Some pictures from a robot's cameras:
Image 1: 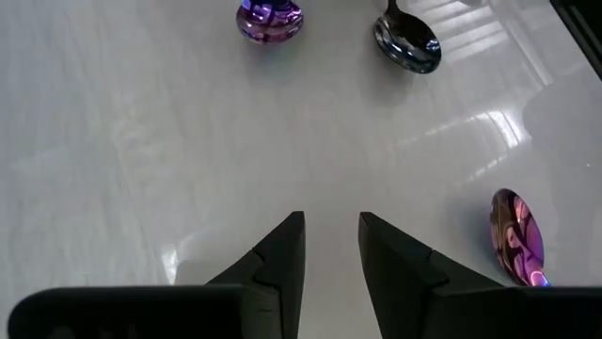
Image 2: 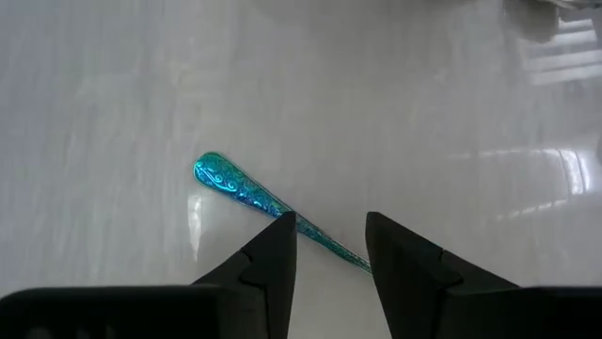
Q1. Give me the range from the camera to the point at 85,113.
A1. 173 mm

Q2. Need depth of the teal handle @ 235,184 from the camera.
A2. 173 mm

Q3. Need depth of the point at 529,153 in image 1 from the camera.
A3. 231 mm

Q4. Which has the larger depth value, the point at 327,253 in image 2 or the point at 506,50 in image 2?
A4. The point at 506,50 in image 2

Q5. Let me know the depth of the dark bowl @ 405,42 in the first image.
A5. 204 mm

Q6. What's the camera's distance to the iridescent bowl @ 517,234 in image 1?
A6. 183 mm

